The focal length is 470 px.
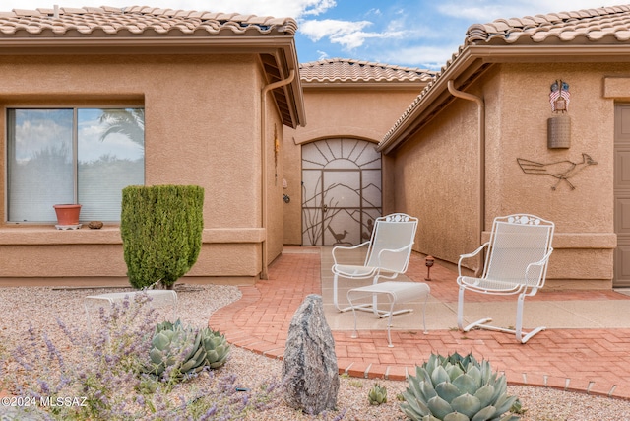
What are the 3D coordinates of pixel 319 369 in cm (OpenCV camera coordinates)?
(2, 84, 250)

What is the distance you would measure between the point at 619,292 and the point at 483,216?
182cm

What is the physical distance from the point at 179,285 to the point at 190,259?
93 cm

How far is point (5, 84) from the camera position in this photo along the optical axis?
20.9 ft

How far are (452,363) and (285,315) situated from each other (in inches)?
91.8

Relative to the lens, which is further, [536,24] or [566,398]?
[536,24]

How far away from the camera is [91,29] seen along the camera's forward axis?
5.94m

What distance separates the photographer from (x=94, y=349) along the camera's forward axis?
1941 mm

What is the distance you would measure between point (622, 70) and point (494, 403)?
548cm

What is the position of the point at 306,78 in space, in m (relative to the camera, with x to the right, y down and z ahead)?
(-0.24, -3.71, 13.28)

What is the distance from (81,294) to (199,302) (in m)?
1.61

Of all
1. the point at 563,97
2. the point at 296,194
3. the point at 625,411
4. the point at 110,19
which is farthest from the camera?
the point at 296,194

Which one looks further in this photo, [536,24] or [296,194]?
[296,194]

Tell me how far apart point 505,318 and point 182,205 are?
3.51 metres

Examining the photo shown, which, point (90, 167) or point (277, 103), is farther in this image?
point (277, 103)

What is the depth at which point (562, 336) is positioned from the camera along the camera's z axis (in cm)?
383

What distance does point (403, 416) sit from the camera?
245cm

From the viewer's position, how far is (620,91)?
5848mm

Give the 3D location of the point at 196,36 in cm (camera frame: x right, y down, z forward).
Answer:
(-150, -219, 596)

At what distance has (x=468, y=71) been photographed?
6.35 m

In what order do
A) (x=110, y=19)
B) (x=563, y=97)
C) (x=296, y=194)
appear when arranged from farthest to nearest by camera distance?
(x=296, y=194) → (x=110, y=19) → (x=563, y=97)

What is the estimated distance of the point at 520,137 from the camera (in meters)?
5.96

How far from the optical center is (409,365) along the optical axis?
3.17m
